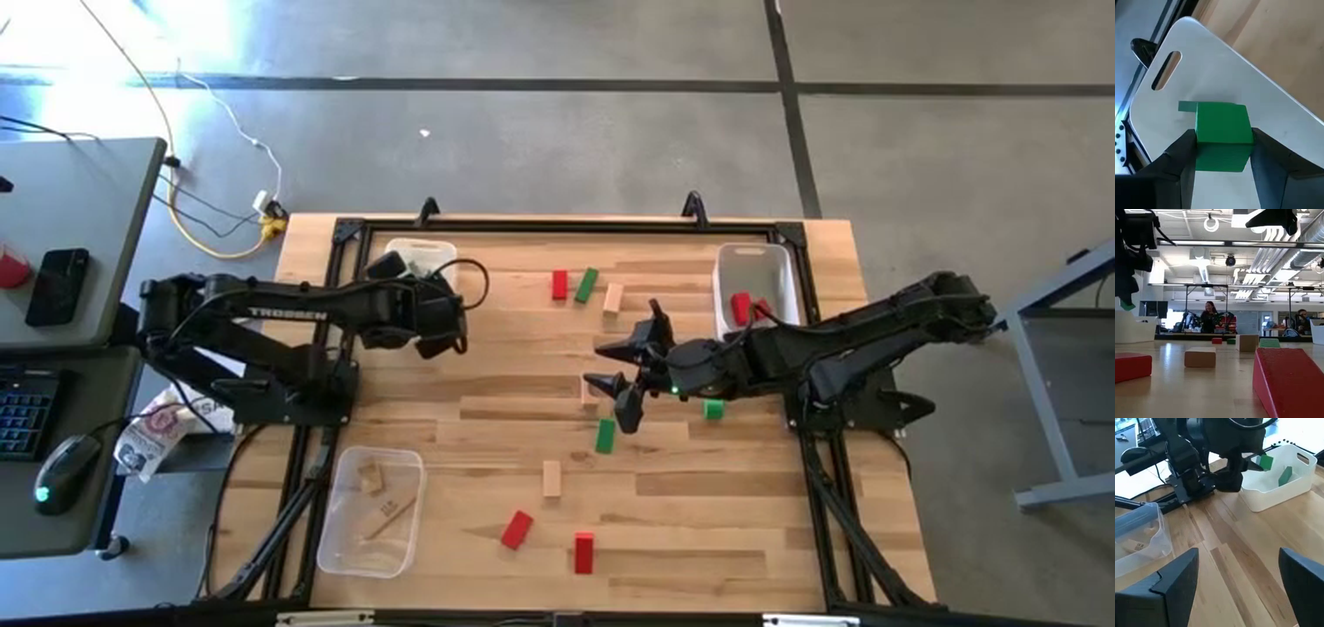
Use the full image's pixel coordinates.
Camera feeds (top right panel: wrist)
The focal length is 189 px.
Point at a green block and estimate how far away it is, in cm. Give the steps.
Pixel: (1220, 123)
Edge pixels: (1224, 103), (1224, 170)
Size in pixels = 170 - 103 = 67 px
Actual size ~ 3.8 cm
Distance = focal length * actual size / size in pixels = 189 * 3.8 / 67 = 10.7 cm
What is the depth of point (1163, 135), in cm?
23.4
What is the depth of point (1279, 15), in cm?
20.5
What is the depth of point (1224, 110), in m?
0.104
